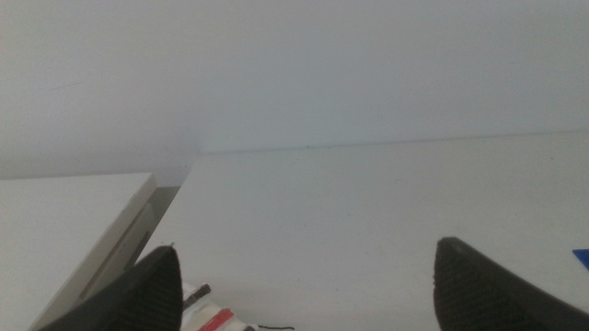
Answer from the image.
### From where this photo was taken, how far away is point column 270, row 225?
47cm

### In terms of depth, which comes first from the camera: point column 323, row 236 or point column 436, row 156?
point column 323, row 236

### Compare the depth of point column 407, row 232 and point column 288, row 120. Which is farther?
point column 288, row 120

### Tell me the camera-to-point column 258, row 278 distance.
39cm

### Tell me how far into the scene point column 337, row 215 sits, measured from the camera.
47cm

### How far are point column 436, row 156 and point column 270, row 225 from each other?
27cm

